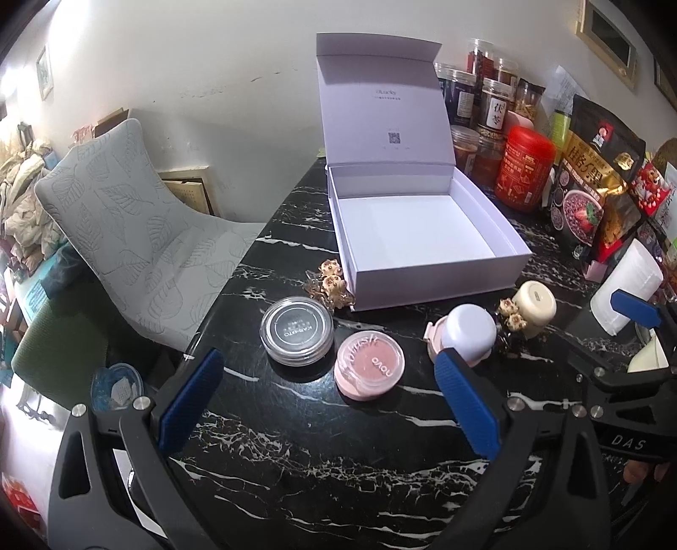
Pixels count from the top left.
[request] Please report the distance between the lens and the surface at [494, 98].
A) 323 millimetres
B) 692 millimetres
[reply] A
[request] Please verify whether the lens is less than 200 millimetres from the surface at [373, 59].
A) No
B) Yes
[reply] A
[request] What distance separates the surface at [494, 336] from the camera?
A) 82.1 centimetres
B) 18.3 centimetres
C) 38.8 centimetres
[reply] B
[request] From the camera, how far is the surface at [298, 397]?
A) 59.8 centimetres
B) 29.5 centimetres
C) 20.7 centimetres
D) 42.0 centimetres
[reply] C
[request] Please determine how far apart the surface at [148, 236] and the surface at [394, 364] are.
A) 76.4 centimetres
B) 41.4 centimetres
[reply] A
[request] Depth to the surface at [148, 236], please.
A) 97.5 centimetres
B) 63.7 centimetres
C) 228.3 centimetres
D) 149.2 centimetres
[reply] B
